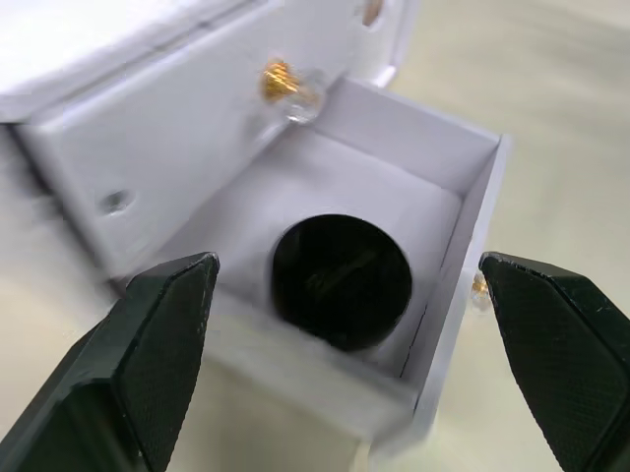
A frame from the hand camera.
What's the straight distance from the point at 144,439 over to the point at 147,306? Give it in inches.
Estimated: 0.8 inches.

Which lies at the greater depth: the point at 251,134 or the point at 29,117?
The point at 251,134 lies farther out.

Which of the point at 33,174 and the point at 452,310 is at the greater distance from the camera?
The point at 452,310.

